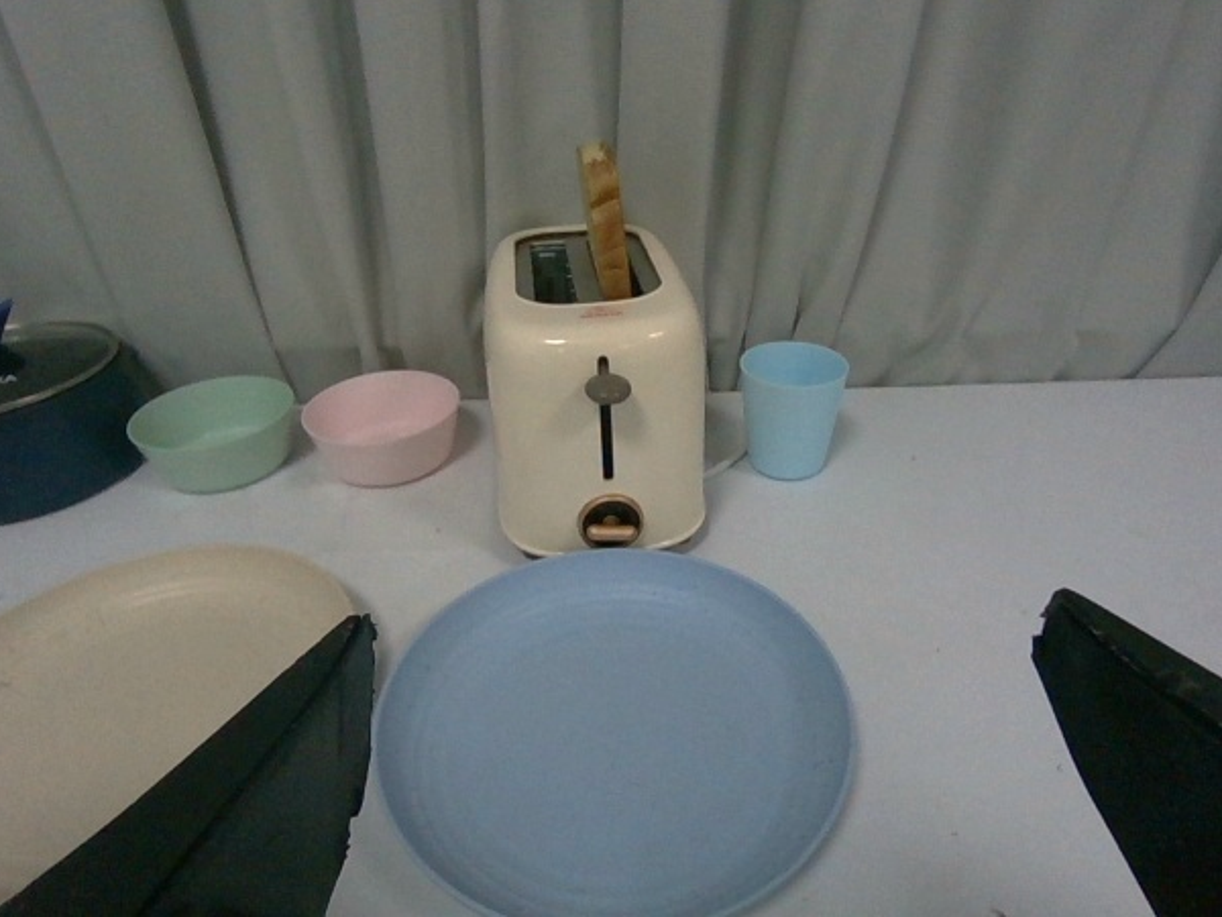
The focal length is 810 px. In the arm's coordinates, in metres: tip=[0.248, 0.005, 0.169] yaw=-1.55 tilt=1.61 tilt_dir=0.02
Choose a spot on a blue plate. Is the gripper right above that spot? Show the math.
Blue plate: pixel (612, 728)
Spot straight below the gripper: below the picture
Error right in the picture ≈ -0.014 m
Error up in the picture ≈ 0.210 m
Picture right, in the arm's axes = (cos(yaw), sin(yaw)) = (cos(-1.55), sin(-1.55)) = (0.021, -1.000)
Picture up, in the arm's axes = (-sin(yaw), cos(yaw)) = (1.000, 0.021)
Move = error right · picture right + error up · picture up = -0.014 · (0.021, -1.000) + 0.210 · (1.000, 0.021) = (0.210, 0.018) m
New position = tip + move = (0.248, 0.005) + (0.210, 0.018) = (0.458, 0.023) m
Distance to move = √(0.210² + 0.018²) = 0.211 m
Lined up (within 0.02 m)? 0.211 ≥ 0.02, so no
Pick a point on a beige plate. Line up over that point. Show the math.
Beige plate: pixel (117, 693)
Spot straight below the gripper: below the picture
Error right in the picture ≈ -0.277 m
Error up in the picture ≈ 0.237 m
Picture right, in the arm's axes = (cos(yaw), sin(yaw)) = (cos(-1.55), sin(-1.55)) = (0.021, -1.000)
Picture up, in the arm's axes = (-sin(yaw), cos(yaw)) = (1.000, 0.021)
Move = error right · picture right + error up · picture up = -0.277 · (0.021, -1.000) + 0.237 · (1.000, 0.021) = (0.231, 0.282) m
New position = tip + move = (0.248, 0.005) + (0.231, 0.282) = (0.479, 0.287) m
Distance to move = √(0.231² + 0.282²) = 0.365 m
Already lined up (within 0.02 m)? 0.365 ≥ 0.02, so no
